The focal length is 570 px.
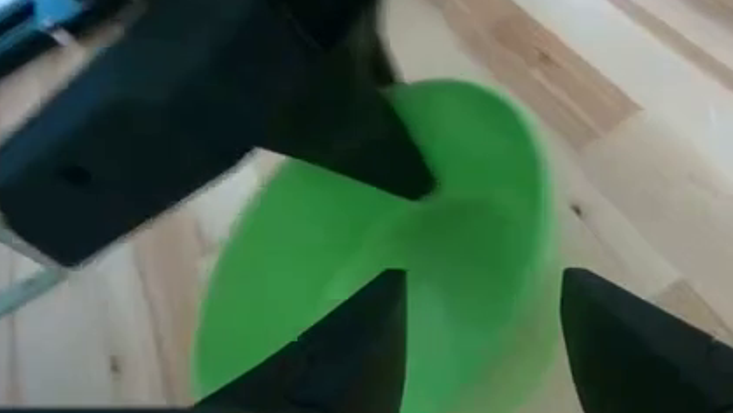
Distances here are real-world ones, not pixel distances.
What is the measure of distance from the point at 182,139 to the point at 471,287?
0.121 meters

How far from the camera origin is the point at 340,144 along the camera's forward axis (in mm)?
185

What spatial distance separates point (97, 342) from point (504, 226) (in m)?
0.224

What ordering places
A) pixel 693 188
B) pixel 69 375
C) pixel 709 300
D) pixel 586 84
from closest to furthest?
pixel 709 300 → pixel 693 188 → pixel 586 84 → pixel 69 375

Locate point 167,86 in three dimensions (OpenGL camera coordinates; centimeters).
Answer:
(-3.2, 2.0, -9.8)

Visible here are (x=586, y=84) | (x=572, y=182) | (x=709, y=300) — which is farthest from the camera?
(x=586, y=84)

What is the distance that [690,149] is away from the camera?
0.228m

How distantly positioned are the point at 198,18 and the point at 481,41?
23.4 centimetres

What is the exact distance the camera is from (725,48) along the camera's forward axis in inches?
9.72

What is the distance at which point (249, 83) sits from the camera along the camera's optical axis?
0.107 m

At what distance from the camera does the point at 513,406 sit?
20.5cm

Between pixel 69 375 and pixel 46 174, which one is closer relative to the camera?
pixel 46 174

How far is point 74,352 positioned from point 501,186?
24.1 centimetres

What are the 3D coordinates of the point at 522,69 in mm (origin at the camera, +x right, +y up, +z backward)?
(82, 72, -290)

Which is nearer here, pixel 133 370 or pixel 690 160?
pixel 690 160

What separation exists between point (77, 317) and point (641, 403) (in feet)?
1.031

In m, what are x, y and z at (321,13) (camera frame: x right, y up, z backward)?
(-0.012, 0.053, -0.157)

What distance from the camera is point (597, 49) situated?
276mm

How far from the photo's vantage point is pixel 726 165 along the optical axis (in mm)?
219

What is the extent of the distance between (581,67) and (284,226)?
17.2 centimetres

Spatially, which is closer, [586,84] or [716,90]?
[716,90]

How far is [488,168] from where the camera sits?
19.1cm

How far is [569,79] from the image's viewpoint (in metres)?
0.274
